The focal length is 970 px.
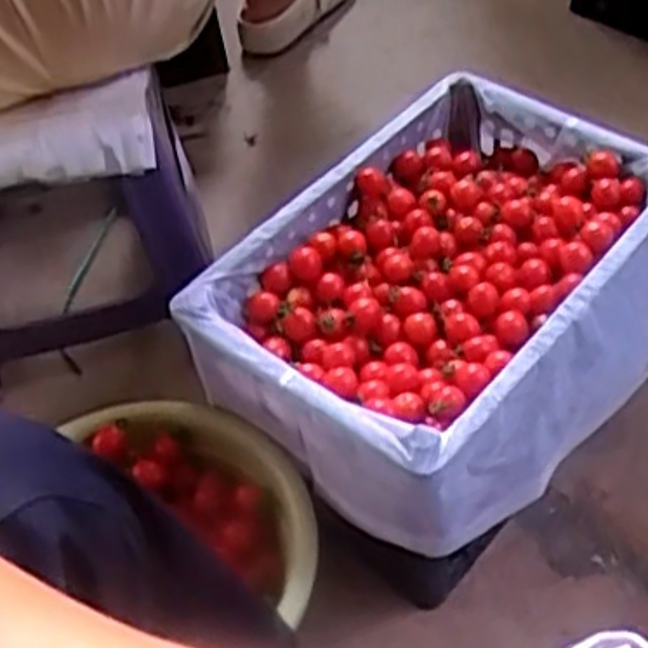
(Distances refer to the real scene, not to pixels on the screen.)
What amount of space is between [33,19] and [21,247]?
313 mm

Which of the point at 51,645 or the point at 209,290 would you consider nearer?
the point at 51,645

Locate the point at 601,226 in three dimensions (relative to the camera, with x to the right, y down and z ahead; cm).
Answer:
(21.2, -7.4, 72.6)

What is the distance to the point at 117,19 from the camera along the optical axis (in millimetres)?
680

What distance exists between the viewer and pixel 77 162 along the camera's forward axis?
2.400 ft

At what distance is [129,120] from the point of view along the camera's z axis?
708 mm

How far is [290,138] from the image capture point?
108.5cm

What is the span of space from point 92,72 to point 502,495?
447mm

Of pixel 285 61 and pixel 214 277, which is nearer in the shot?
pixel 214 277

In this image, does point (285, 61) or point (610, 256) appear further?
point (285, 61)

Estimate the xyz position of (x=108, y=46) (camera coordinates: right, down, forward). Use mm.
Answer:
(-161, -208, 726)

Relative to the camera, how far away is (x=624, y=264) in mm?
696

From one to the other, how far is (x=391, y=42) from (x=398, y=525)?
0.679 m

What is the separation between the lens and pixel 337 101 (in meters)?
1.096

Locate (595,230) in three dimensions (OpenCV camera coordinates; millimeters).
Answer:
(203, -70, 711)

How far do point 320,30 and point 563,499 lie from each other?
617 millimetres

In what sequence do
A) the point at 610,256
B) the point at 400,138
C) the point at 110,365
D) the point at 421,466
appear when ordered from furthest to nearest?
the point at 110,365 > the point at 400,138 > the point at 610,256 > the point at 421,466

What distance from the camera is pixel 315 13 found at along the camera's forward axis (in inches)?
43.78

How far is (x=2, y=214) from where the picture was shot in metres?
0.992

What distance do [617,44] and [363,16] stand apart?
30.1 cm

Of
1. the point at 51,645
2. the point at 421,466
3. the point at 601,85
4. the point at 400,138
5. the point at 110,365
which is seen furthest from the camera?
the point at 601,85

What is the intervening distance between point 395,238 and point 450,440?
7.88 inches

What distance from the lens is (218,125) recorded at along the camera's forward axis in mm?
1017
